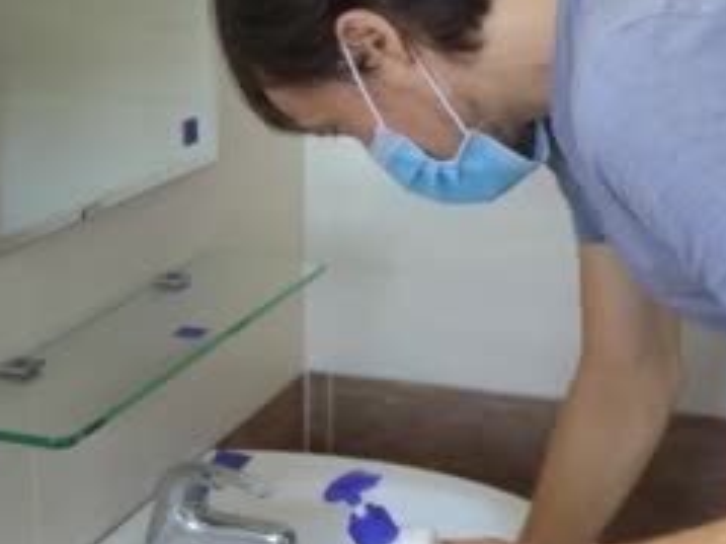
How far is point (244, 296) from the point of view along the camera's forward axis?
1408mm

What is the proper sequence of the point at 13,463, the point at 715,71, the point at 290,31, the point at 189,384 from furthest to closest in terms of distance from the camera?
the point at 189,384 > the point at 13,463 > the point at 290,31 > the point at 715,71

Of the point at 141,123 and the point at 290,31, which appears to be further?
the point at 141,123

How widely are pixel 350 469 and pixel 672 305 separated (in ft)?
1.91

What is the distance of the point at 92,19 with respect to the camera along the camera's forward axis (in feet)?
4.16

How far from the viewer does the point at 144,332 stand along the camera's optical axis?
1296 mm

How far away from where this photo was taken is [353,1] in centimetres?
86

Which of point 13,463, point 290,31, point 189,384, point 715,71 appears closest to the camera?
point 715,71

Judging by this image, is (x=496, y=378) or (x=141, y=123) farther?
(x=496, y=378)

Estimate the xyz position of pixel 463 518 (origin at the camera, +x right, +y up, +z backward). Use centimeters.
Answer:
(9, -23, -140)

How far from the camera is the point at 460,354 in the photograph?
164 cm

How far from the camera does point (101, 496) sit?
1.33 m

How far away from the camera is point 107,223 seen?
1.30 metres

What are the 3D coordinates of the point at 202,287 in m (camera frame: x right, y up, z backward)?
(-0.15, -0.01, -1.41)

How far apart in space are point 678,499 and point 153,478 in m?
0.55

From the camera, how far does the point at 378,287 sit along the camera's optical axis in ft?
5.46

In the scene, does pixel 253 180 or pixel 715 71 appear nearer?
pixel 715 71

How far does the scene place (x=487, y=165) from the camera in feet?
3.17

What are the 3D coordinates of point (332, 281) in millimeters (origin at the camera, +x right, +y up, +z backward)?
(-33, -10, -1683)

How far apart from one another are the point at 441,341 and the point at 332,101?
2.47 feet

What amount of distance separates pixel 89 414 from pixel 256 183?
47 centimetres

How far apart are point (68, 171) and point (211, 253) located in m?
0.28

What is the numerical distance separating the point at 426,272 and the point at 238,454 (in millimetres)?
321
